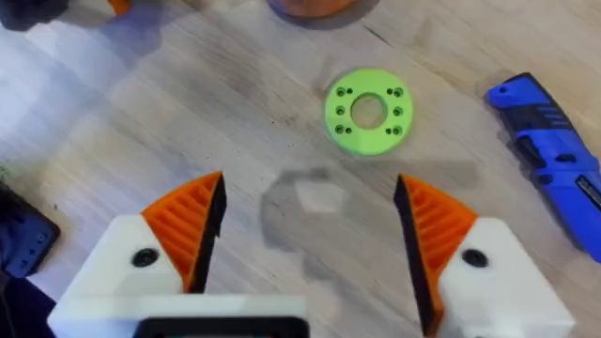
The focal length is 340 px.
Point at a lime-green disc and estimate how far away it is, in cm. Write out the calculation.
Location: (368, 111)
Edges: (325, 111), (412, 111)
Size in the image = 412 - 325 = 87 px
Real size ~ 8.8 cm
Depth = focal length * real size / size in the image = 340 * 8.8 / 87 = 34.4 cm
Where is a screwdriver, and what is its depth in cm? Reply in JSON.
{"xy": [549, 150], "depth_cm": 31.9}
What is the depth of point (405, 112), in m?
0.345
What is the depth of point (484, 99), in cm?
35.8
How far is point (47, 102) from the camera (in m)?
0.395
